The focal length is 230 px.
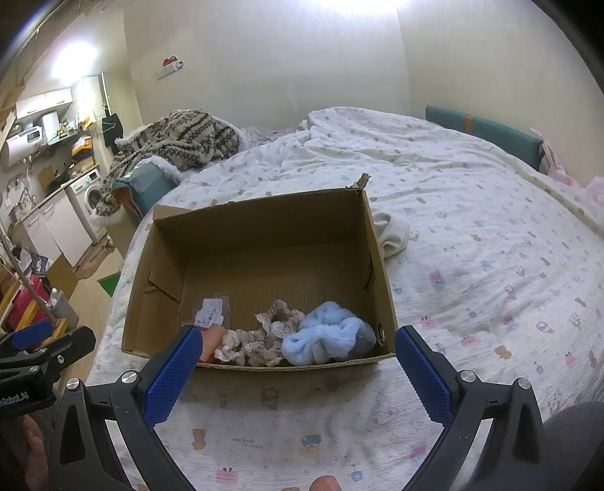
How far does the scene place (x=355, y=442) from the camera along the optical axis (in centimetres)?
16.3

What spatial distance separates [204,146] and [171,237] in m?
0.687

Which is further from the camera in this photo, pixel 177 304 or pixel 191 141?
pixel 191 141

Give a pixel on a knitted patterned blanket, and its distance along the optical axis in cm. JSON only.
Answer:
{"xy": [177, 139], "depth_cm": 71.8}

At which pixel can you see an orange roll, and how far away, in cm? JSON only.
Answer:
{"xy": [211, 342], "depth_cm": 24.3}

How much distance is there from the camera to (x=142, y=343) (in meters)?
0.217

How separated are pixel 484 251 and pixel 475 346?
0.642ft

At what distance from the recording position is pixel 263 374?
24.1 cm

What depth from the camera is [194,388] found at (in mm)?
228

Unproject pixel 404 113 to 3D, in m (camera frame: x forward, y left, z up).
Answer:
(1.388, -0.796, 1.144)

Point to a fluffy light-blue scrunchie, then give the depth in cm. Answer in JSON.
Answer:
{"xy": [326, 334], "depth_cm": 18.2}

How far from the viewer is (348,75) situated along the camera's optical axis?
4.022 ft

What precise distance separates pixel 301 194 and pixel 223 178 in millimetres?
644

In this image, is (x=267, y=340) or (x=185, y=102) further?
(x=185, y=102)

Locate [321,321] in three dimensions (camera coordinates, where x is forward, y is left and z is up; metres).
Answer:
(0.233, -0.022, -0.061)

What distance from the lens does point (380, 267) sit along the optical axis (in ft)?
0.660

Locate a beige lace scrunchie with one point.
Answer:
[275, 324]

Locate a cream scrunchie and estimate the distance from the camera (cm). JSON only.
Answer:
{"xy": [230, 347], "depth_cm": 23.9}

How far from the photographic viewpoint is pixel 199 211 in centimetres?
26.4

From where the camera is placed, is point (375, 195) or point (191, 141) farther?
point (191, 141)

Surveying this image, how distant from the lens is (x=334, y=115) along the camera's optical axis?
117.7 cm

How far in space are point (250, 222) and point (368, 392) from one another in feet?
0.790

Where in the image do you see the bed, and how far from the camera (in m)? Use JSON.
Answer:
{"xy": [490, 246], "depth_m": 0.317}
